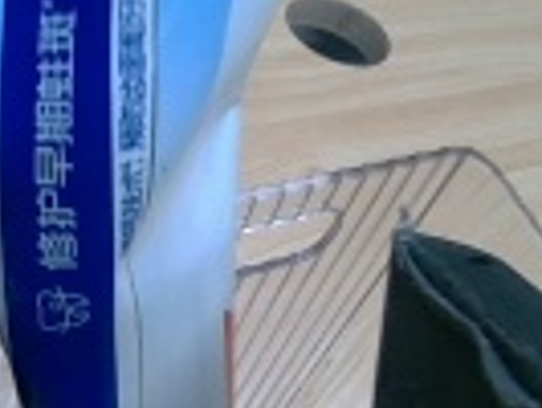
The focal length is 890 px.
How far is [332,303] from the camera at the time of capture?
7.48 inches

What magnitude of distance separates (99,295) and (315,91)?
299 millimetres

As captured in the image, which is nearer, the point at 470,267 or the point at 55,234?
the point at 55,234

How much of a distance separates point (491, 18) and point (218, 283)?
0.396 metres

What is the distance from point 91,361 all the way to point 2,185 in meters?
0.022

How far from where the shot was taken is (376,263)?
0.616 feet

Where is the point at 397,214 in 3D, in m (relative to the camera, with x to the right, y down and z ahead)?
(0.023, 0.002, 0.176)

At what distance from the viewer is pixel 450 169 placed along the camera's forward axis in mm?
175

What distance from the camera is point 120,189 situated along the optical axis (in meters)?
0.082

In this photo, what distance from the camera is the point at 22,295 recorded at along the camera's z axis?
0.254ft

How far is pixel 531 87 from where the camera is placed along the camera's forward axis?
0.434m

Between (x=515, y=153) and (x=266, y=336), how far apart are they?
9.23 inches

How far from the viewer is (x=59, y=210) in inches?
3.16

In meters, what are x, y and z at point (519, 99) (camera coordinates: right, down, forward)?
(0.106, -0.045, 0.423)

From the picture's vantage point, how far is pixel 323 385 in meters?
0.220

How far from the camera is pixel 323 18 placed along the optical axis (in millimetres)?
415

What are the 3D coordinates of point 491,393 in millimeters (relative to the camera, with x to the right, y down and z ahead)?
(19, 17, 81)

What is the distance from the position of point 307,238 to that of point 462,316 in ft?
0.254

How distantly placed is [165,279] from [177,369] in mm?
12
